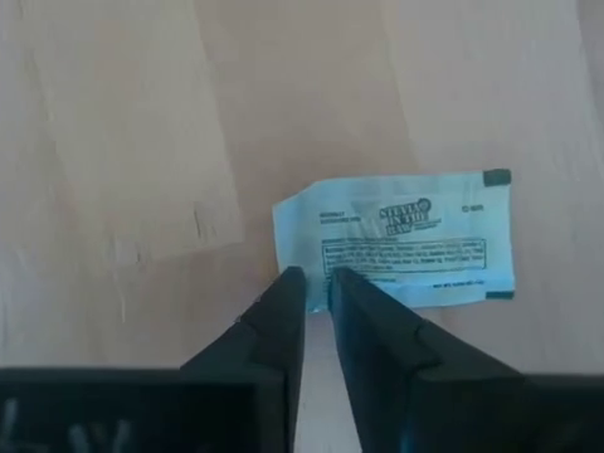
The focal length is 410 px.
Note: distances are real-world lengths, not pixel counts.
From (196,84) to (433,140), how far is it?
0.182 ft

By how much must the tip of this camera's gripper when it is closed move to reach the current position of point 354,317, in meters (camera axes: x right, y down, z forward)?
(0.006, 0.001, -0.024)

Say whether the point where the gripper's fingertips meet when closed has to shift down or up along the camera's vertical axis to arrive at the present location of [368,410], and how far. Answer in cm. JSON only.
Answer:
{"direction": "down", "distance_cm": 2.0}

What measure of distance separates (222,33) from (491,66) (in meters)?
0.061

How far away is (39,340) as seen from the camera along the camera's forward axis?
0.099 m

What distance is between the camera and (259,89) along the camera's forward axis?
0.304 feet

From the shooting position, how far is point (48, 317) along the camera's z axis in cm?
9.8

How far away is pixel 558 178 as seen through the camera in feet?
0.311

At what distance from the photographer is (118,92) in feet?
0.303

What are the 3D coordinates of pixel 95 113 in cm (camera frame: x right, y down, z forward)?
(-4.9, -2.7, 9.3)

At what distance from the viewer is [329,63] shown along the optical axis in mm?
92

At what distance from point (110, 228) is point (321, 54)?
2.53 inches

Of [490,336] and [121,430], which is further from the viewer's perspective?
[490,336]

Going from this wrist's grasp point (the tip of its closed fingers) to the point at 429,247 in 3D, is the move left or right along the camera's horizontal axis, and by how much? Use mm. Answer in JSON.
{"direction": "right", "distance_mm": 25}

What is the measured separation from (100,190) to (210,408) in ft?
0.254

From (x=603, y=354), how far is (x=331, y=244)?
0.228 ft

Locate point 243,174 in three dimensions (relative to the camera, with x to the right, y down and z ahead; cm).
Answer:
(-1.4, -1.2, 9.5)

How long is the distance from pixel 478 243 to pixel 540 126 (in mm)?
29

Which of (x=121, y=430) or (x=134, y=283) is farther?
(x=134, y=283)

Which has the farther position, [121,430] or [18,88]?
[18,88]

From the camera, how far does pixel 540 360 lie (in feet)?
0.327

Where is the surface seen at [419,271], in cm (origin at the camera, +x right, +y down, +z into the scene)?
(2.7, 1.0, 9.7)

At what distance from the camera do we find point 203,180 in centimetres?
9.5

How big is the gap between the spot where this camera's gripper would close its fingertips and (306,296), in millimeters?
12

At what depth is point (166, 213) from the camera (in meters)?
0.096
